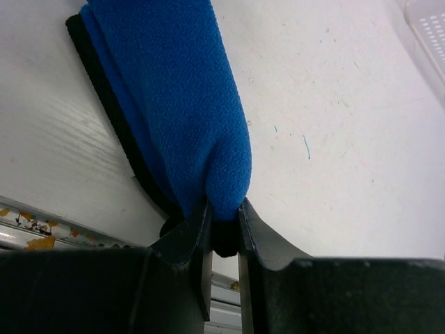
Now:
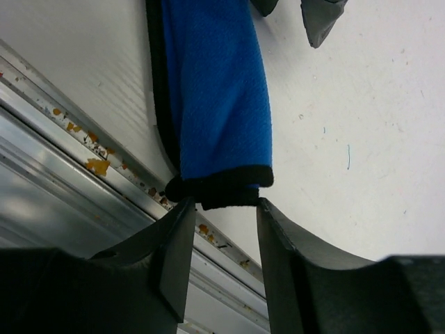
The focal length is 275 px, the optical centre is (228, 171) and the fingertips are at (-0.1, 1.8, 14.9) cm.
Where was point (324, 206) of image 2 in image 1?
[297, 202]
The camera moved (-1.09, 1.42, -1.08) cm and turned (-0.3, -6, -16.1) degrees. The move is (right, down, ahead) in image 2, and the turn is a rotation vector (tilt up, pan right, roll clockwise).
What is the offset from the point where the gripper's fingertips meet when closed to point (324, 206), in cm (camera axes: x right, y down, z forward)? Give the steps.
Same point in image 1: (297, 202)
Lens distortion: small
With the camera's turn undone = (297, 202) rotated by (0.3, 6, 16.1) degrees = (316, 224)
Shift in y = 224 - 206 = 18 px
Pixels from centre = 224 - 171 = 53 px
Depth = (focal length × move down - pixels from centre × move ahead) / shift = (275 × 1.42 - 53 × (-1.08)) / 18 = (390.5 - (-57.24)) / 18 = 447.74 / 18 = 24.9 cm
Right of the camera = (x - centre x) × depth / focal length = (324 - 228) × 24.9 / 275 = 8.7 cm
Down from the camera = (y - centre y) × depth / focal length = (206 - 171) × 24.9 / 275 = 3.2 cm
Offset = (right, down, depth) - fingertips = (8.7, 3.2, 24.9) - (-0.1, 1.8, 14.9) = (8.8, 1.4, 10.0) cm
If I closed now, would that point be between the fingertips? no
